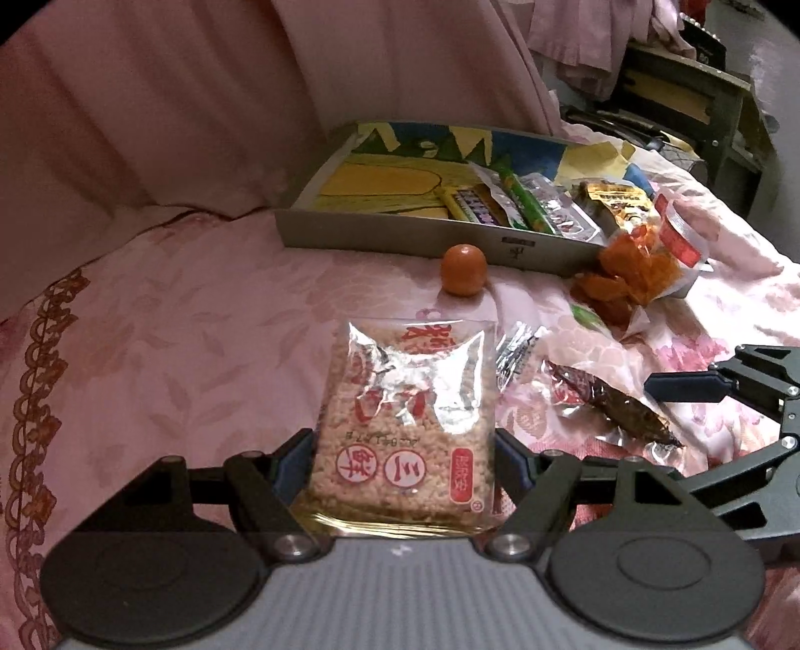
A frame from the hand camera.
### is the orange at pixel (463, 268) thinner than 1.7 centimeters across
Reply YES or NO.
NO

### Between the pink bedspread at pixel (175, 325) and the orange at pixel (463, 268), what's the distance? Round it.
18 centimeters

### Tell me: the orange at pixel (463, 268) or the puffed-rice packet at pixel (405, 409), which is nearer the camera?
The puffed-rice packet

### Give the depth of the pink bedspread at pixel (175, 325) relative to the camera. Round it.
20 centimeters

